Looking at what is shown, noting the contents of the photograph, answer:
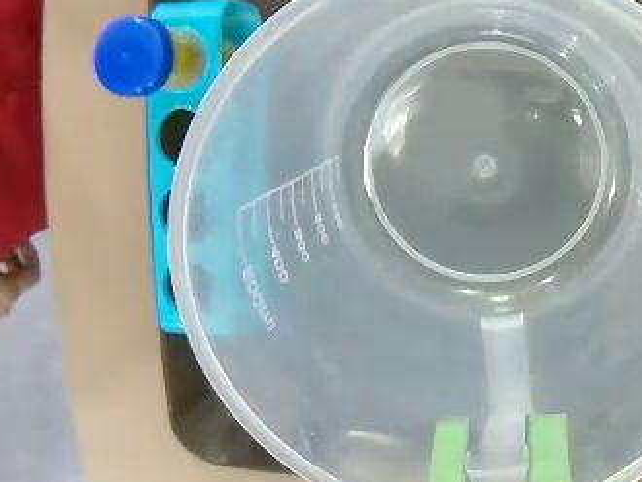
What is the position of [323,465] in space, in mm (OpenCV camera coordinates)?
(0, 37, 115)

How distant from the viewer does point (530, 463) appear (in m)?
0.12

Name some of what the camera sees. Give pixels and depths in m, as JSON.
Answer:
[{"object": "blue cap", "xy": [135, 57], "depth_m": 0.279}]

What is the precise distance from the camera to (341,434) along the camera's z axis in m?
0.12

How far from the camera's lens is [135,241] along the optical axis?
0.43m

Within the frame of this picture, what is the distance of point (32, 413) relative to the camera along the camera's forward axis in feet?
5.46

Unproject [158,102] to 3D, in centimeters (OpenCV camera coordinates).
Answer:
(-8.2, -6.8, 34.1)

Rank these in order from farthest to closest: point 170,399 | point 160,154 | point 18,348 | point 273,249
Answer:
point 18,348, point 170,399, point 160,154, point 273,249

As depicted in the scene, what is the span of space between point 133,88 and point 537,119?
171 mm

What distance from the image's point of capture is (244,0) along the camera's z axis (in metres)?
0.38

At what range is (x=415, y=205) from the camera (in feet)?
0.65

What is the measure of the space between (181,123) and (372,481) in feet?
0.87

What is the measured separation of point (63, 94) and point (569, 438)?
1.276 feet

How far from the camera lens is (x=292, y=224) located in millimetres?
151

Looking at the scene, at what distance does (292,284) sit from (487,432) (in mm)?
50

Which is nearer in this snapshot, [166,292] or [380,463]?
[380,463]

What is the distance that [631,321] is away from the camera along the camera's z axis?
13.5 cm

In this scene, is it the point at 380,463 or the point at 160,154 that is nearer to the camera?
the point at 380,463
